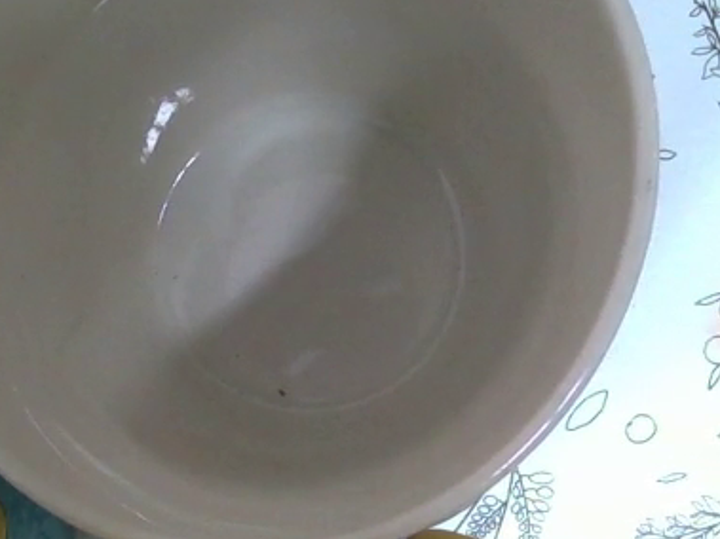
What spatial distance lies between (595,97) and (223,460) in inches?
2.53

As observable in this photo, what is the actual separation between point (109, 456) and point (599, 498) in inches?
4.27

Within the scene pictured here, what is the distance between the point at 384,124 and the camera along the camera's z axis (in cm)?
12.9

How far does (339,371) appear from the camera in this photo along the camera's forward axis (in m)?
0.128

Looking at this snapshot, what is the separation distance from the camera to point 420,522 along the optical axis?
0.069 m

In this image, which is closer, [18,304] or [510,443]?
[510,443]

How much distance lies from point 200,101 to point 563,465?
10.3 cm

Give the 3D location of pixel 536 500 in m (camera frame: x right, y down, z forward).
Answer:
(0.036, 0.048, 0.156)

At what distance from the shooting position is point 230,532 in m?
0.072

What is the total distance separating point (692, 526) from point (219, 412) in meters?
0.103

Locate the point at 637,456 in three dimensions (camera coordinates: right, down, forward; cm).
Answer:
(5.7, 3.9, 15.7)

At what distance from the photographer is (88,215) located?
109 mm

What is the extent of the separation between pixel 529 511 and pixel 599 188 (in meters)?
0.091

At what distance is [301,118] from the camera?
13.0cm

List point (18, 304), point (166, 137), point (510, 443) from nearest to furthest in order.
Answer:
point (510, 443) < point (18, 304) < point (166, 137)

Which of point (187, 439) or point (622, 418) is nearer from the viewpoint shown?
point (187, 439)

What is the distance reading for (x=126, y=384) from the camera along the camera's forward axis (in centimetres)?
10.3

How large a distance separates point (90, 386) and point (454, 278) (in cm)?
6.2

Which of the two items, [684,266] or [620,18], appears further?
[684,266]

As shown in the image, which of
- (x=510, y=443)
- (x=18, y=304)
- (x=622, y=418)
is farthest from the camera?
(x=622, y=418)

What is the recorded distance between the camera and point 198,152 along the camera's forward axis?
127mm

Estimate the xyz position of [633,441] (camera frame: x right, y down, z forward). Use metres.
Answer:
(0.056, 0.036, 0.157)

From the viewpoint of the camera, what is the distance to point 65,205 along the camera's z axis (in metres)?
0.104
